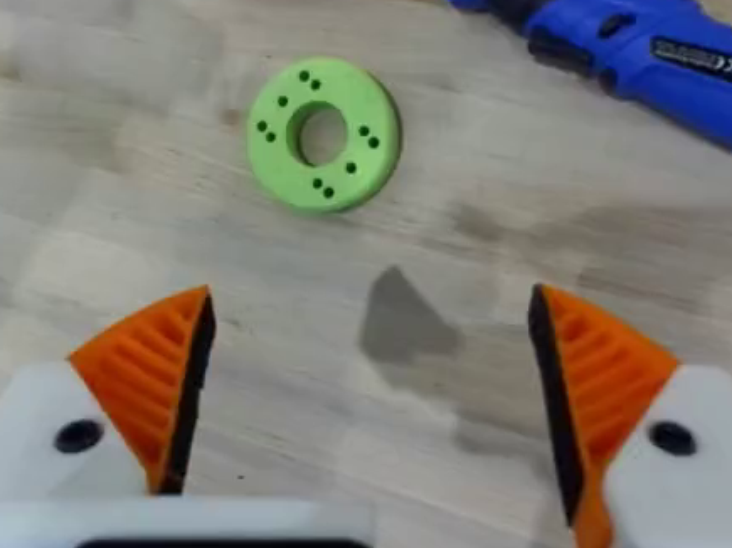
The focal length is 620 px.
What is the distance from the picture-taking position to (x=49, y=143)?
0.420m

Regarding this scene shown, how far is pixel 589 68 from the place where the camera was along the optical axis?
0.303 meters

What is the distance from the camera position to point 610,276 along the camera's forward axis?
1.102 ft

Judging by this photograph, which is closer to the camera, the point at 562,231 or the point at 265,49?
the point at 562,231

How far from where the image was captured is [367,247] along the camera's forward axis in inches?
14.50

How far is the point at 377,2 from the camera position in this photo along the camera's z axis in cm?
35.9

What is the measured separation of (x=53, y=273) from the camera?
424mm

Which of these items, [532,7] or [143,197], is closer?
[532,7]

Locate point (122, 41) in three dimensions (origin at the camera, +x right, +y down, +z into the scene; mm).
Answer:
(-161, -154, 402)

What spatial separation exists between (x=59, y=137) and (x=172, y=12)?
116 millimetres

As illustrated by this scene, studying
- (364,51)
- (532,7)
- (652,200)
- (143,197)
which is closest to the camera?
(532,7)

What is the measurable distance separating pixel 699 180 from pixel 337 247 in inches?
7.90

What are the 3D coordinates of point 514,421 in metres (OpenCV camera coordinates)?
(0.084, 0.084, 0.352)

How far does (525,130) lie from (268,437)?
0.796ft

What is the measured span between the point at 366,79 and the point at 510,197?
10.5 centimetres

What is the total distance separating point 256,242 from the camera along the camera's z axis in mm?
386

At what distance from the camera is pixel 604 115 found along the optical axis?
1.090ft

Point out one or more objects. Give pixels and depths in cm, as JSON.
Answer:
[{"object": "blue electric screwdriver", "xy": [657, 68], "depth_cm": 28.4}]
